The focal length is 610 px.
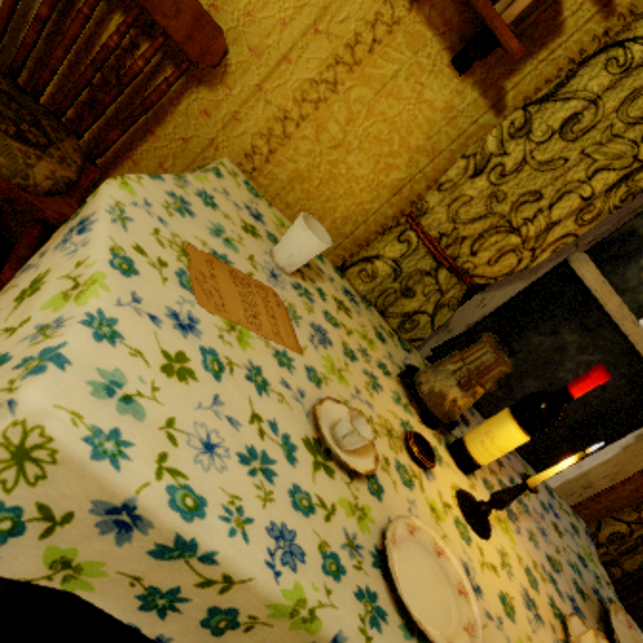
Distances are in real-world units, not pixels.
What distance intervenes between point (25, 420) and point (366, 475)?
2.45 ft

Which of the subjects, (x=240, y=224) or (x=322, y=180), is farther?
(x=322, y=180)

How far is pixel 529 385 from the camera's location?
2417 millimetres

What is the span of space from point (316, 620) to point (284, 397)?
0.46 meters

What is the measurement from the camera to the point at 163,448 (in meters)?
0.89

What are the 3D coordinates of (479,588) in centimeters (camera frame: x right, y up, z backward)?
(37, -63, -137)

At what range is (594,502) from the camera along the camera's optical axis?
8.47 ft

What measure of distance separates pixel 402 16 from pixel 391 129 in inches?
11.5

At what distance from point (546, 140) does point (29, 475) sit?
5.17 ft

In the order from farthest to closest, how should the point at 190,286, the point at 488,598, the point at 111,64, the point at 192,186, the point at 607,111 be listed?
the point at 111,64 > the point at 607,111 > the point at 192,186 > the point at 488,598 > the point at 190,286

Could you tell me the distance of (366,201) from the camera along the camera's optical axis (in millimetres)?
2080

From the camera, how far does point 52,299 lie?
1040 mm

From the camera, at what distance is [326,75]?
6.31ft

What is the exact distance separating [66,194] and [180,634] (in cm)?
123

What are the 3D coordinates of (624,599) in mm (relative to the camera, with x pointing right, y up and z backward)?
(1460, -1350, -2842)

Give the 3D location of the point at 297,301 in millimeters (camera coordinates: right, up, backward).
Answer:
(-65, 43, -1623)

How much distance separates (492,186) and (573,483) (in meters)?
1.38

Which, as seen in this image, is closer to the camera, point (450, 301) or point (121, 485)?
point (121, 485)

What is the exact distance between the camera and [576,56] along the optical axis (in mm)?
1859

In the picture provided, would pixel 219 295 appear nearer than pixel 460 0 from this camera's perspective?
Yes

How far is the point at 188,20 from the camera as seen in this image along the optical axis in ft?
5.76

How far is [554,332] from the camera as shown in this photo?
2306mm

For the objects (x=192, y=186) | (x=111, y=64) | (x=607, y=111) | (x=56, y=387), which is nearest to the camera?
(x=56, y=387)
